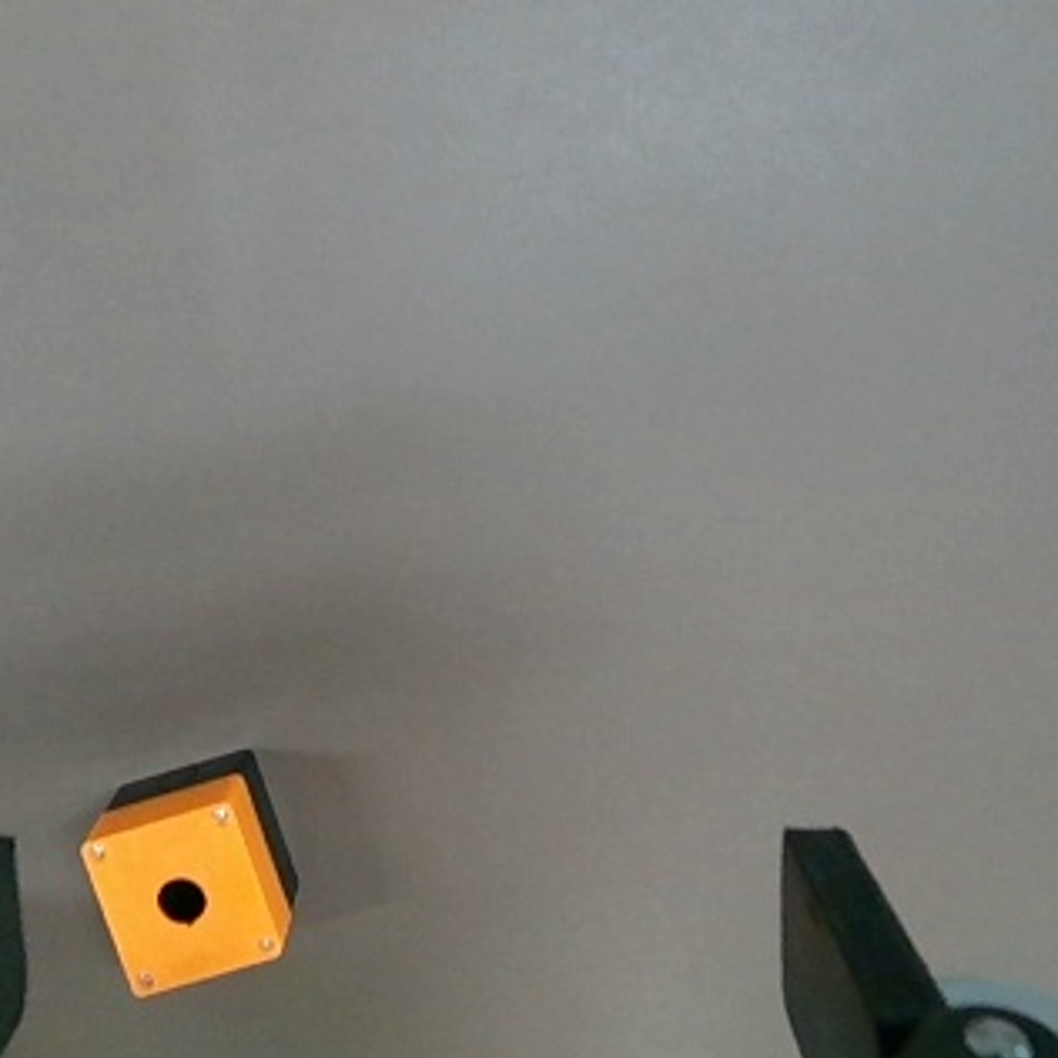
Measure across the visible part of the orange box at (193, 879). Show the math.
Physical size ≈ 9.7 cm
Opposite edges: (159, 777), (225, 974)
Size in pixels = √((225 − 159)² + (974 − 777)²) = 208 px
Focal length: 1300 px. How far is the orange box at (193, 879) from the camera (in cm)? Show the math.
Depth = focal length × physical size ÷ size in pixels = 1300 × 9.7 ÷ 208 = 60.6 cm
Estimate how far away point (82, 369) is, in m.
0.619
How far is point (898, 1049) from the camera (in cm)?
11.3
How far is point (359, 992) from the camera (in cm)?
66.0
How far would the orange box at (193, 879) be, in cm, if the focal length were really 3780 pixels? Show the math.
Depth = focal length × physical size ÷ size in pixels = 3780 × 9.7 ÷ 208 = 176.3 cm
